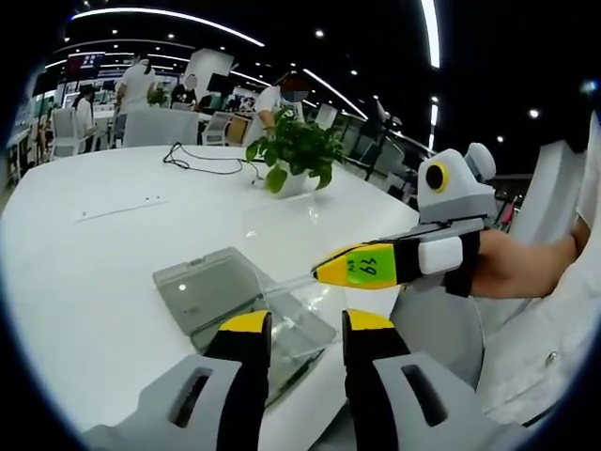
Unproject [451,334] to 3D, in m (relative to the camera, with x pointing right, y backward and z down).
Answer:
(0.236, -0.217, 0.176)

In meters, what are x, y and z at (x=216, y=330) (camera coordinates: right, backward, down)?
(-0.110, -0.204, 0.131)

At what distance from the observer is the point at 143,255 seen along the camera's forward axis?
265 millimetres

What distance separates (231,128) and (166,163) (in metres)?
4.20

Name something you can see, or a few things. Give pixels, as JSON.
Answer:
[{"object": "open clear plastic box", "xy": [202, 287]}]

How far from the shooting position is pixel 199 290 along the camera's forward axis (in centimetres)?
24.3

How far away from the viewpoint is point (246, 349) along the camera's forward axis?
0.220ft

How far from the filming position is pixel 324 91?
446.8 cm

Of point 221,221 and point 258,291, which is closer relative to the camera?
point 258,291

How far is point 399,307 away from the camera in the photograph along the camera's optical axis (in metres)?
0.39

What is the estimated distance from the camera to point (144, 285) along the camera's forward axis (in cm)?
22.2

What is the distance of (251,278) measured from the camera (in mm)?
303

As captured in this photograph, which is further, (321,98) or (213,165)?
(321,98)

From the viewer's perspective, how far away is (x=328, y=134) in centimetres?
62.3

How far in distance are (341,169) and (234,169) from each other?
121.1 cm

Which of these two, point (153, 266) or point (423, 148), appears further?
point (423, 148)

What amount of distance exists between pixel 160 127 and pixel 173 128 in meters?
0.09

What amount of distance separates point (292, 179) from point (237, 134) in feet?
14.38
